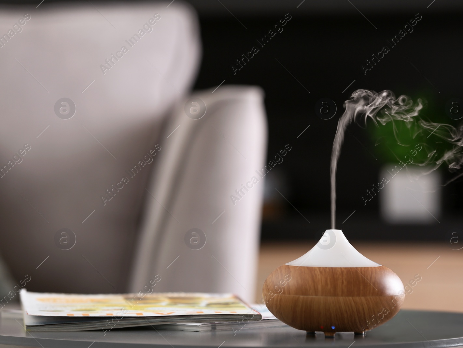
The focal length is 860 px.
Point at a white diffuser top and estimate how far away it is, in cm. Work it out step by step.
Position in the image: (333, 253)
Endpoints: (287, 263), (381, 265)
Span in pixels = sqrt((381 - 287)**2 + (265 - 263)**2) = 94 px
Physical span ~ 11.2 cm
Depth = focal length * physical span / span in pixels = 860 * 11.2 / 94 = 102.5 cm
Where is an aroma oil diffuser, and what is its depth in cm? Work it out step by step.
Position in the image: (333, 290)
Endpoints: (263, 288), (403, 291)
Span in pixels = sqrt((403 - 263)**2 + (291 - 288)**2) = 140 px
Physical span ~ 16.3 cm
Depth = focal length * physical span / span in pixels = 860 * 16.3 / 140 = 100.1 cm
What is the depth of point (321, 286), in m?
0.99
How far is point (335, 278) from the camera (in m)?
0.99
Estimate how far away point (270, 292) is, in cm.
101.8
